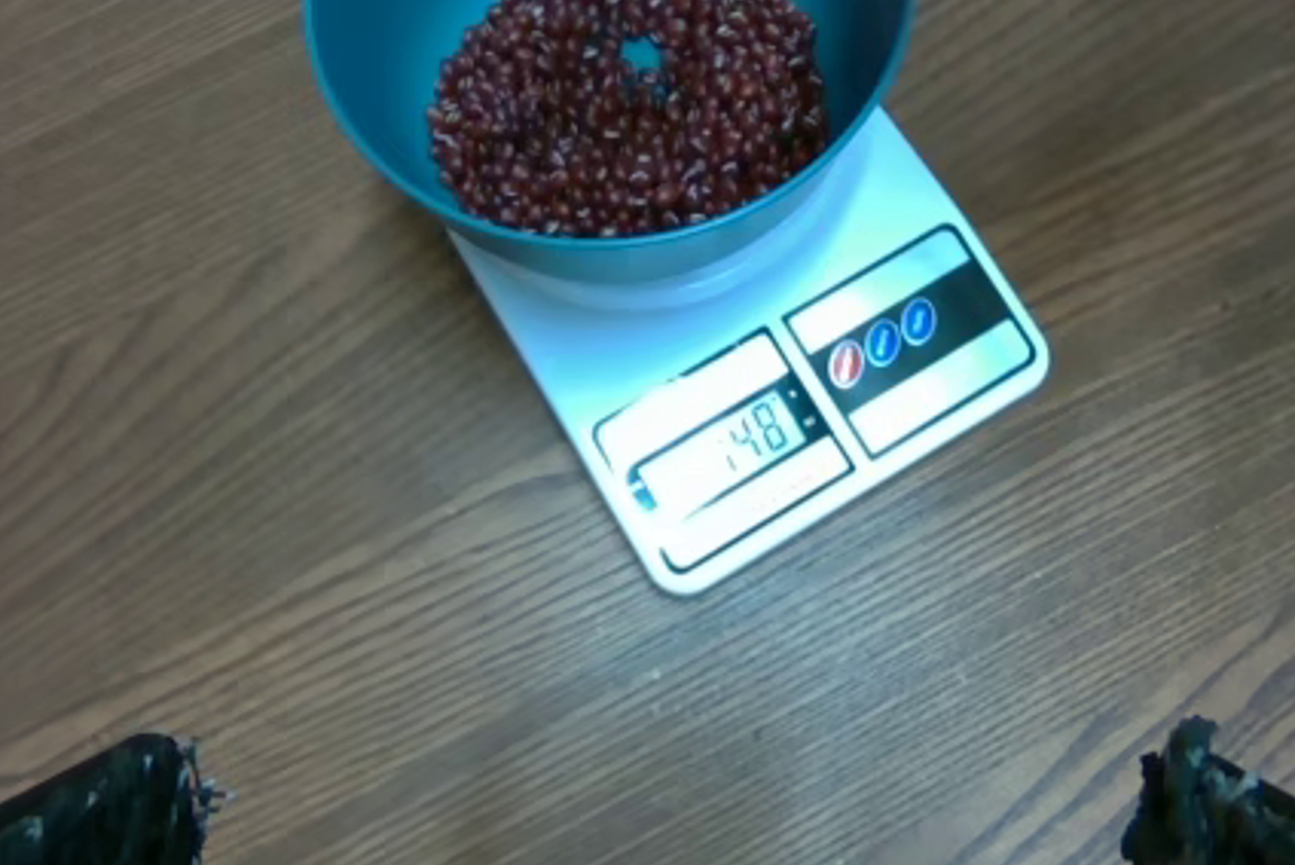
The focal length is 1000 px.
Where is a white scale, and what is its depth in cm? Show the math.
Location: (755, 380)
Edges: (563, 425), (945, 195)
Apparent span = √((945 − 563)² + (425 − 195)²) = 446 px
Real span ≈ 15.1 cm
Distance from the camera = focal length × real span ÷ apparent span = 1000 × 15.1 ÷ 446 = 33.9 cm
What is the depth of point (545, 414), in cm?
34.5
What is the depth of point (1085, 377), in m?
0.343
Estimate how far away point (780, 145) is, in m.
0.314
